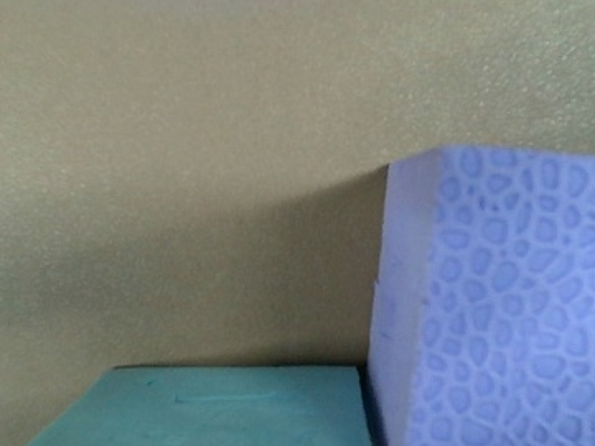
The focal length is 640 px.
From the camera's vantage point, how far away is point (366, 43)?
145mm

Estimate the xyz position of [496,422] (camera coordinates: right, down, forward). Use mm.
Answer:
(29, 29, 89)

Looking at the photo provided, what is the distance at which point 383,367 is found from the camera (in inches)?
4.76

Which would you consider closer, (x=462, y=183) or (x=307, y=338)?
(x=462, y=183)

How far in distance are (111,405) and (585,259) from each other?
9.2 cm

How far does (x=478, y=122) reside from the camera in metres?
0.145

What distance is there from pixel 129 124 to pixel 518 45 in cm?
8.9

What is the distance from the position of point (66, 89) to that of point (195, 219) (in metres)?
0.041

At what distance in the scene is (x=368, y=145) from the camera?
0.481 ft

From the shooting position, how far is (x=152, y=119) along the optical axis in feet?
0.487

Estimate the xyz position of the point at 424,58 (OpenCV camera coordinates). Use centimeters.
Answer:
(2.8, -3.6, 14.4)

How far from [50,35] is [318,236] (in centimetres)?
7.6

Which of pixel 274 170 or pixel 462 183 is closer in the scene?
pixel 462 183

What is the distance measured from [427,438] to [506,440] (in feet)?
0.037

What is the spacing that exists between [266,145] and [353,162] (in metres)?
0.020

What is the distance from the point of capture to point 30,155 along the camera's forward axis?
0.150 meters

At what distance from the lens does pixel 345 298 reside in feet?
0.491

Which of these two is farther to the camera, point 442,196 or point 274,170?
point 274,170

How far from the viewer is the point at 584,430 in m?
0.088

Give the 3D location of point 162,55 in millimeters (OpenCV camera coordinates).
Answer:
(-30, -37, 147)

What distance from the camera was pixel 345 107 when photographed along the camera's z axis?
14.6 centimetres
